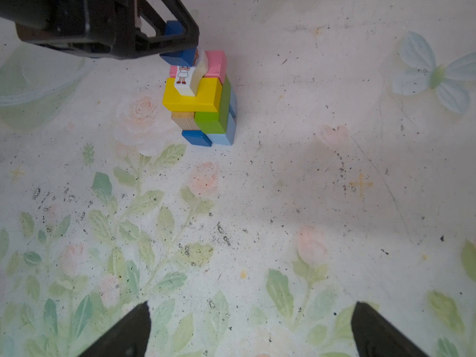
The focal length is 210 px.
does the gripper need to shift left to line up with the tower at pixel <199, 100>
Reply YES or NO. YES
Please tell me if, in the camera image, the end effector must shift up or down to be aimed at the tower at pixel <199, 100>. Up
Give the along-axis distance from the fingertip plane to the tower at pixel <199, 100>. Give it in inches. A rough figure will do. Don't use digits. Seven inches
